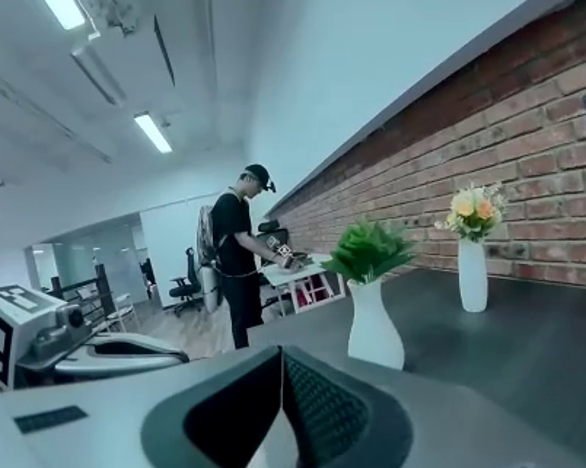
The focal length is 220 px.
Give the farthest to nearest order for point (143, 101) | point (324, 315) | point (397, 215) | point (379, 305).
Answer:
point (143, 101) > point (397, 215) > point (324, 315) > point (379, 305)

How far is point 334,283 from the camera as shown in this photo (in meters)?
1.57

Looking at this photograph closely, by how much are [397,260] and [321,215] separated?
1.64m

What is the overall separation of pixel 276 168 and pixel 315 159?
1119mm

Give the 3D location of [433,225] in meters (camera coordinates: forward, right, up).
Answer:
(0.842, 0.592, 0.040)

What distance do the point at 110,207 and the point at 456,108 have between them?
526.9cm

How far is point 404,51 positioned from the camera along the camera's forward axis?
1.876ft

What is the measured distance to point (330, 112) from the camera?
1129 mm

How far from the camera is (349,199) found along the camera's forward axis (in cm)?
145.2

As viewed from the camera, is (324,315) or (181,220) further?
(181,220)

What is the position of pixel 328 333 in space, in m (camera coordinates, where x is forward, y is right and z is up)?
(0.606, 0.106, -0.290)

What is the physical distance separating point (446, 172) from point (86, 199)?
5.63 meters

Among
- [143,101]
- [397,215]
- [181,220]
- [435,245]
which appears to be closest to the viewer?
[435,245]

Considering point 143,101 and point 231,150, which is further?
point 231,150

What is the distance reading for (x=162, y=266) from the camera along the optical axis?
3.92m

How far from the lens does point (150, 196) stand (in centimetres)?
390.3

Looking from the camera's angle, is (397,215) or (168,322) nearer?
(397,215)

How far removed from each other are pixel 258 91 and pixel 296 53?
1279 millimetres

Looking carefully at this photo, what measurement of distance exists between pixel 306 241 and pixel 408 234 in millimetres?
1580

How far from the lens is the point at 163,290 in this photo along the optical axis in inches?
153.52

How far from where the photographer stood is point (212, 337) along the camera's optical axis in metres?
2.47

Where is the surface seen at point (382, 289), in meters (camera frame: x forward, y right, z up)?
(0.826, 0.357, -0.218)

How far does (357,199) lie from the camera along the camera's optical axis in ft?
4.45
